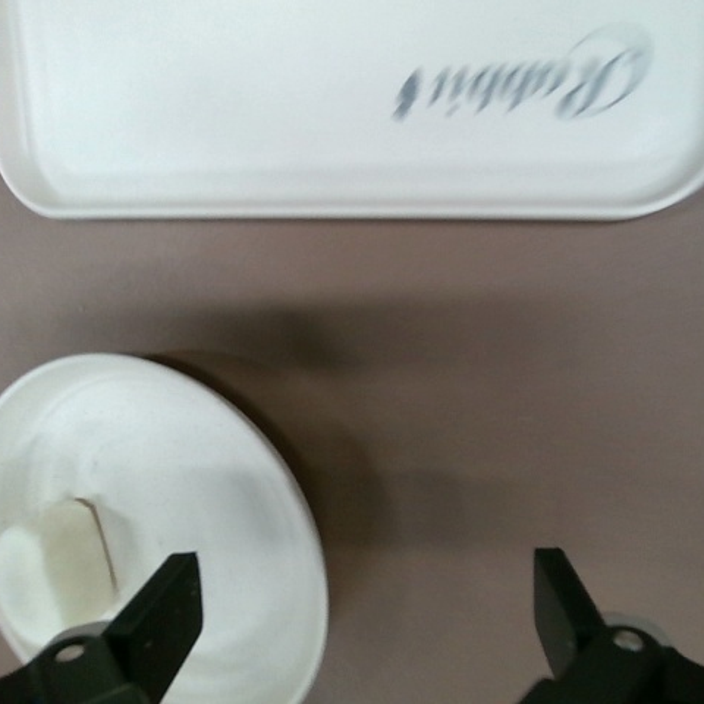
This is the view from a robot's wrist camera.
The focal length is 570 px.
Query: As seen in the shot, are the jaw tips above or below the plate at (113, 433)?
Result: Below
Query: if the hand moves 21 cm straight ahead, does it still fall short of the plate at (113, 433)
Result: No
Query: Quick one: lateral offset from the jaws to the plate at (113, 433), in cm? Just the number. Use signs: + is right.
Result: -12.5
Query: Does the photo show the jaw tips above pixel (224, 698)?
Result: Yes
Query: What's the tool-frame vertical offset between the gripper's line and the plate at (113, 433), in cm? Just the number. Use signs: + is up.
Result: 1.1
